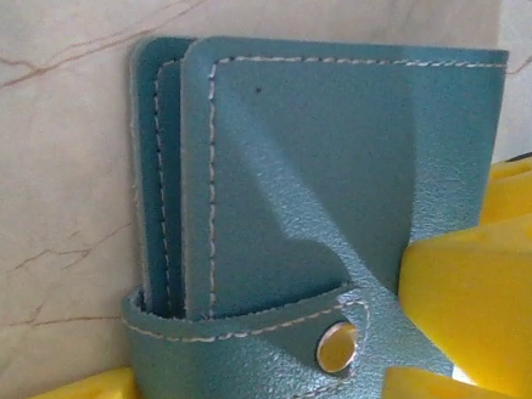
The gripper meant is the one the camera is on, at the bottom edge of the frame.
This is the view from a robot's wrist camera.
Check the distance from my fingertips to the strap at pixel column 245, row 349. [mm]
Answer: 20 millimeters
